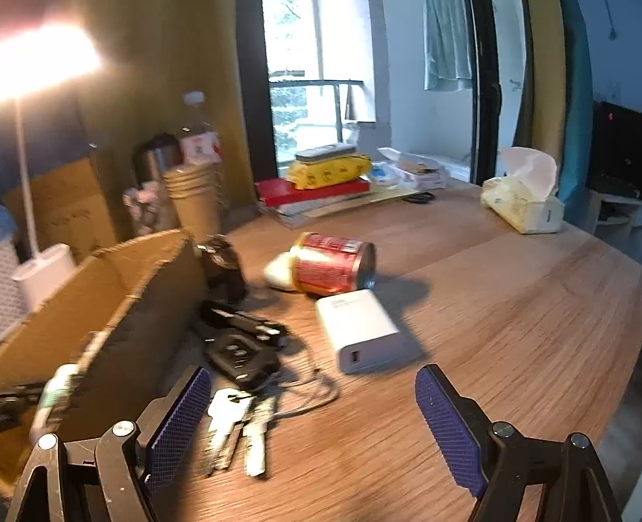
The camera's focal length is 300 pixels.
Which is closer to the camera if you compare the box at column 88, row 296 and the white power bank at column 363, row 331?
white power bank
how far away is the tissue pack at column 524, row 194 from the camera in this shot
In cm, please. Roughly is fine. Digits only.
37
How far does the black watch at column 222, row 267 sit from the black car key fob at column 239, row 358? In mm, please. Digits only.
81
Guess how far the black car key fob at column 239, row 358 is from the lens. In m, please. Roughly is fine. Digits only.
0.19
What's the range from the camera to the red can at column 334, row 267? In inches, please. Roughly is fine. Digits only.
9
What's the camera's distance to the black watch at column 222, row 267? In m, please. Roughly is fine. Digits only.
0.24
